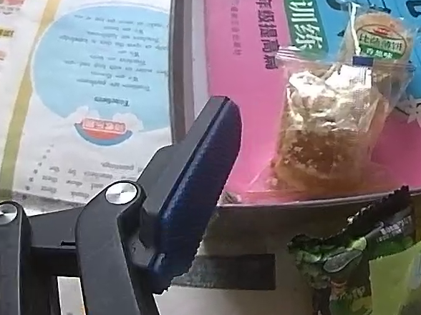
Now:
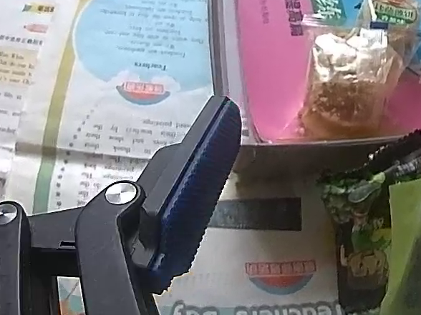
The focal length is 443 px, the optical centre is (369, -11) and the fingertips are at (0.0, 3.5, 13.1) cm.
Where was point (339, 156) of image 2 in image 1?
[314, 218]
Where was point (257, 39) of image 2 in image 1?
[227, 72]
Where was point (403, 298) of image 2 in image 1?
out of view
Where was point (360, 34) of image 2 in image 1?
[341, 72]
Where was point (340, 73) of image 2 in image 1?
[317, 120]
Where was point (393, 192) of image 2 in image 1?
[374, 268]
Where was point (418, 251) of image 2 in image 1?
out of view
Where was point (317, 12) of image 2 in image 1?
[295, 41]
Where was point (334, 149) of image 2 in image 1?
[309, 210]
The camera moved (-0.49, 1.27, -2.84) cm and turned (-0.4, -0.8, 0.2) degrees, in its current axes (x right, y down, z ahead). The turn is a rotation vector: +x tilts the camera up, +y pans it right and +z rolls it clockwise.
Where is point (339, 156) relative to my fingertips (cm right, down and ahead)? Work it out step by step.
In image 1: (314, 218)
Lens distortion: too large to triangulate
Depth ≈ 17.9 cm
Right of the camera ≈ -1.3 cm
Down from the camera ≈ 7.1 cm
From the fingertips = (right, down, depth) - fingertips = (-1.3, 7.1, 17.9) - (0.0, 3.5, 13.1) = (-1.3, 3.6, 4.8) cm
Is that point where the fingertips would close? no
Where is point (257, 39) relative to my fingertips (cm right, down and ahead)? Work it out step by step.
In image 1: (227, 72)
Lens distortion: too large to triangulate
Depth ≈ 23.5 cm
Right of the camera ≈ -6.1 cm
Down from the camera ≈ 2.8 cm
From the fingertips = (right, down, depth) - fingertips = (-6.1, 2.8, 23.5) - (0.0, 3.5, 13.1) = (-6.1, -0.7, 10.4) cm
Is that point where the fingertips would close? no
